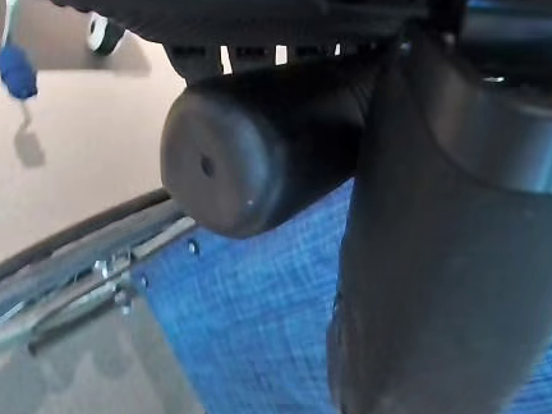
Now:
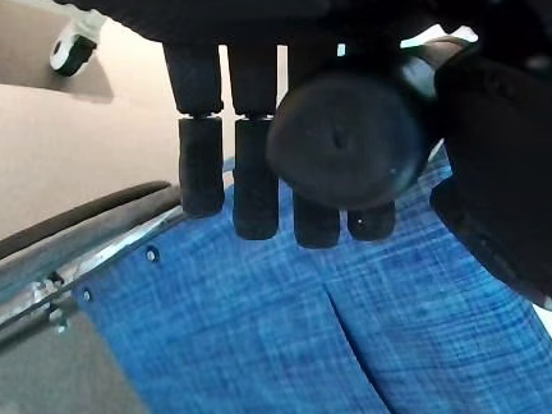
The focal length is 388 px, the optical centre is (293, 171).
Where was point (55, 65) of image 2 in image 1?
[93, 45]
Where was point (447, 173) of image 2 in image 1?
hidden
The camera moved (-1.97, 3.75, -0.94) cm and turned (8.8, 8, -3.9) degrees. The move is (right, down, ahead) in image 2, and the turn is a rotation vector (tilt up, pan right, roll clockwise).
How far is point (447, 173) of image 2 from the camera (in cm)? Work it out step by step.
In image 1: hidden, so can't triangulate
Depth by eye ≈ 18.8 cm
